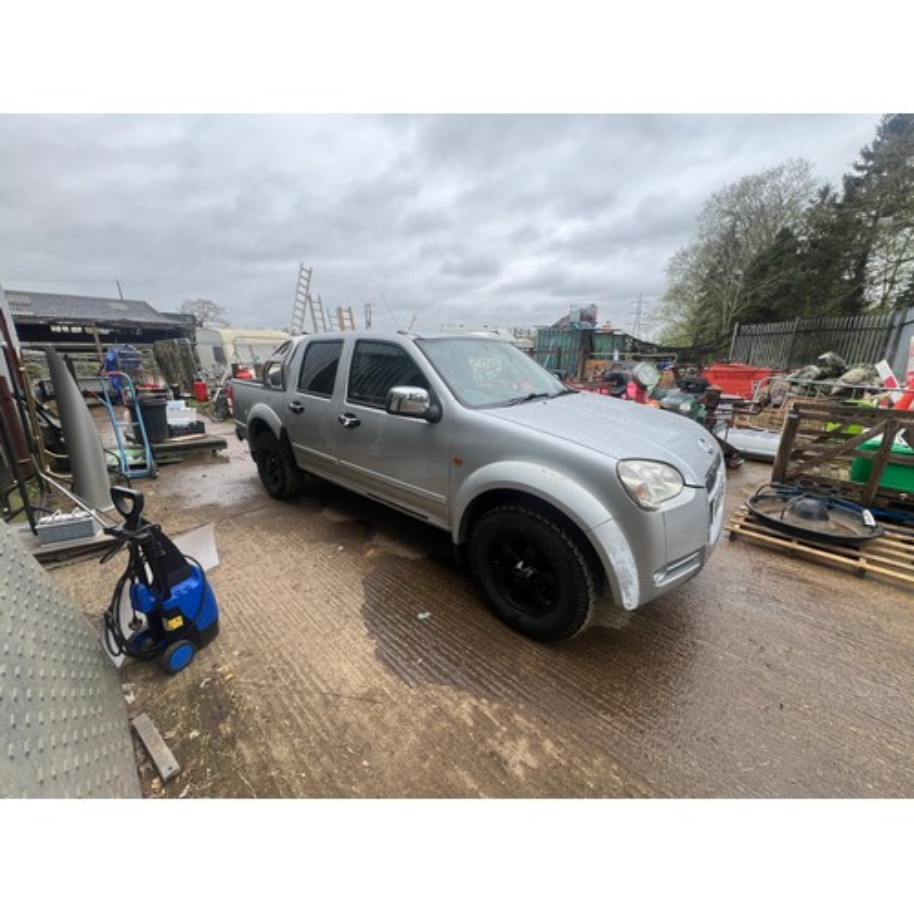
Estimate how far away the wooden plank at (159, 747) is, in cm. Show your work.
Opposite edges: (137, 715), (173, 778)
True size ≈ 30.2 cm
Apparent size = √((173 − 137)² + (778 − 715)²) = 73 px
Focal length ≈ 400 px
Distance = focal length × true size / apparent size = 400 × 30.2 / 73 = 165.5 cm
